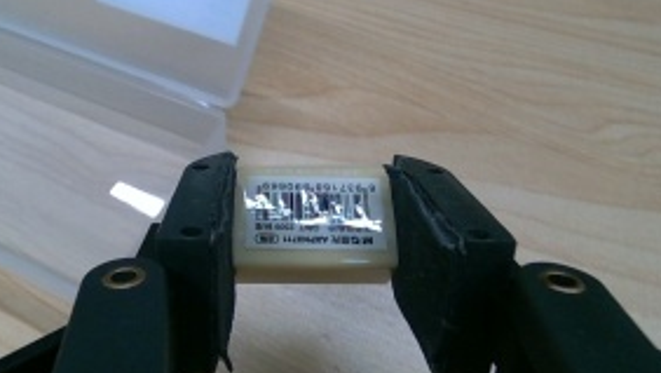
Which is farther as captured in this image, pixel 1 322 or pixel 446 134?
pixel 446 134

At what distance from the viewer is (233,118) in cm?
18.6

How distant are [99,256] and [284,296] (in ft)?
0.19

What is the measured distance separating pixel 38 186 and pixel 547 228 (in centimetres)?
16.9

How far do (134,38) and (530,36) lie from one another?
0.536 ft

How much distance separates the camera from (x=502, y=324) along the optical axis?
78 mm

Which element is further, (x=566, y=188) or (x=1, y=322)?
(x=566, y=188)

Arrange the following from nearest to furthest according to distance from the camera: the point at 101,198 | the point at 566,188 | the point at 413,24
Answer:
the point at 101,198, the point at 566,188, the point at 413,24

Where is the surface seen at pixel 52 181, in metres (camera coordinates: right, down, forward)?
(-0.094, -0.002, 0.163)

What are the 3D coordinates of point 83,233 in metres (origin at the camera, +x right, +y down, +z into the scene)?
(-0.079, 0.015, 0.154)

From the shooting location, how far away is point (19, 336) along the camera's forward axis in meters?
0.14

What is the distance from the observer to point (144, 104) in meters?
0.19

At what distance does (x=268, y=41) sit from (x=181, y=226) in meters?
0.15

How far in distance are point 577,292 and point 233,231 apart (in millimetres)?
54

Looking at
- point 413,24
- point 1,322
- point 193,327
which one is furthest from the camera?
point 413,24

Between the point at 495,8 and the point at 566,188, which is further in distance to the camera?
the point at 495,8

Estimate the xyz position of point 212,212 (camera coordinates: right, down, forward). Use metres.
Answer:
(-0.019, 0.004, 0.080)

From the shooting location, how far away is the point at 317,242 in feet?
0.30

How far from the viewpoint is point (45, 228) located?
0.503 feet

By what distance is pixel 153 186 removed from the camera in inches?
6.54

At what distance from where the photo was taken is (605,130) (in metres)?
0.20

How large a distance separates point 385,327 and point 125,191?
0.09 m

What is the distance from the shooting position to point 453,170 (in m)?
0.18
